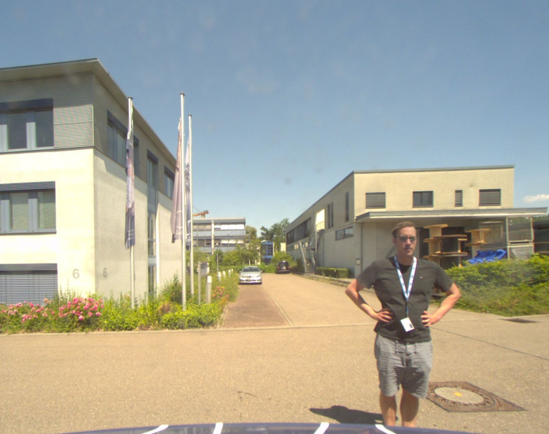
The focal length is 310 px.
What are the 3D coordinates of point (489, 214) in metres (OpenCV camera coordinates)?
(15.24, 0.09, 26.12)

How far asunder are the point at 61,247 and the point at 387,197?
25096mm

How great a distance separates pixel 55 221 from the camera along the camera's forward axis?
10877 millimetres

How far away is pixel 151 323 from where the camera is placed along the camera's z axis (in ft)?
25.9

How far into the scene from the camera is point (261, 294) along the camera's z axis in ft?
54.1

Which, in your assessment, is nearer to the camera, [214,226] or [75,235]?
[75,235]

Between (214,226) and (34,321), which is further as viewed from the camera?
(214,226)

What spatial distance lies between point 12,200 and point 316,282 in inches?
839

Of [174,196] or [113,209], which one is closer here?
[174,196]

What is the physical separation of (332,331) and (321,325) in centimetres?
63

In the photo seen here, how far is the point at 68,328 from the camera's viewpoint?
276 inches

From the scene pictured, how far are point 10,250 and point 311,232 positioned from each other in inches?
1301

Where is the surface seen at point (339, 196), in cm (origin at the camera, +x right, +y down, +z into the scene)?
(606, -180, 3302)

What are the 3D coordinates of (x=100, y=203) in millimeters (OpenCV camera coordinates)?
(-6922, -603, 11643)

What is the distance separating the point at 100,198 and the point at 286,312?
27.6ft

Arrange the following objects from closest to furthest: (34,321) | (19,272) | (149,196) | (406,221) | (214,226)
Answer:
(34,321) < (19,272) < (149,196) < (406,221) < (214,226)

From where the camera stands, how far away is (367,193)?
28654mm

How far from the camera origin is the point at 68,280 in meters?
10.6

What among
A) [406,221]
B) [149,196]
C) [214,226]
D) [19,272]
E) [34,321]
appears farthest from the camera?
[214,226]

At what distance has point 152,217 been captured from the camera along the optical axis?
1875 centimetres

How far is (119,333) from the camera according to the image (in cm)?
709

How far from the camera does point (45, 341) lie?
6609mm

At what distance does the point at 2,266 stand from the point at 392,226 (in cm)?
2715
